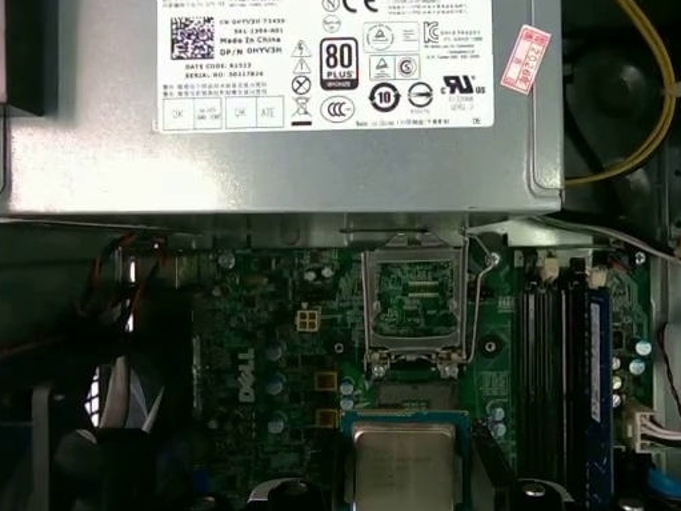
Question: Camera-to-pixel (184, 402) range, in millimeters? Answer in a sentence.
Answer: The camera is separated from pixel (184, 402) by 217 mm.

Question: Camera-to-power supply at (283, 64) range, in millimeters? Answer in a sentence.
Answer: The camera is separated from the power supply at (283, 64) by 121 mm.

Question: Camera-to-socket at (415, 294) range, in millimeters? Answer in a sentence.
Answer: The camera is separated from the socket at (415, 294) by 260 mm.

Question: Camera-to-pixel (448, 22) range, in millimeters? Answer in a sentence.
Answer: The camera is separated from pixel (448, 22) by 118 mm.

